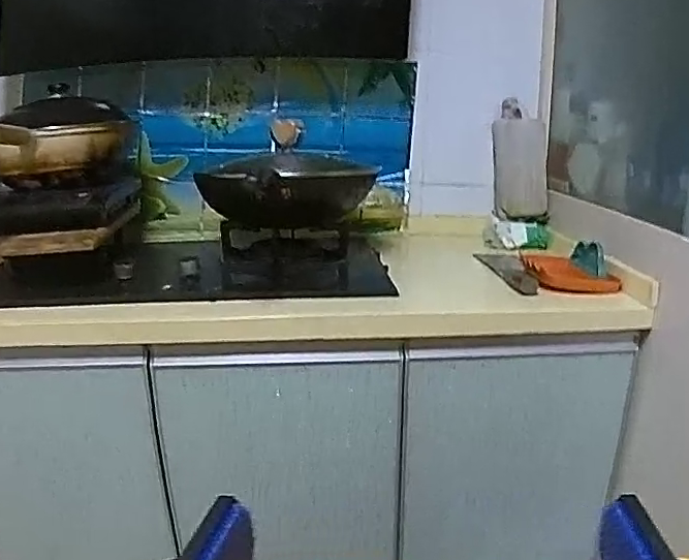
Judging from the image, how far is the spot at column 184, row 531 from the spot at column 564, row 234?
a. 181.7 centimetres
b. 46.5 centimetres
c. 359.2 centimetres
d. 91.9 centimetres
d. 91.9 centimetres
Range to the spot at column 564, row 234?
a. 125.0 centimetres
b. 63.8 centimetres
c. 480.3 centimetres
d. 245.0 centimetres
a. 125.0 centimetres
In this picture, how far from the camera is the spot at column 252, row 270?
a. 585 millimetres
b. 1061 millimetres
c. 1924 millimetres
b. 1061 millimetres
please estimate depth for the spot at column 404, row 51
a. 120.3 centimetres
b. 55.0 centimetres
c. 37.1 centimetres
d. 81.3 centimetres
a. 120.3 centimetres
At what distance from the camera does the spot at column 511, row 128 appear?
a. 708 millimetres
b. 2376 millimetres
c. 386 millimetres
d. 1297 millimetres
d. 1297 millimetres
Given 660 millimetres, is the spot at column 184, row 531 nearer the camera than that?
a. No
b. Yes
a. No
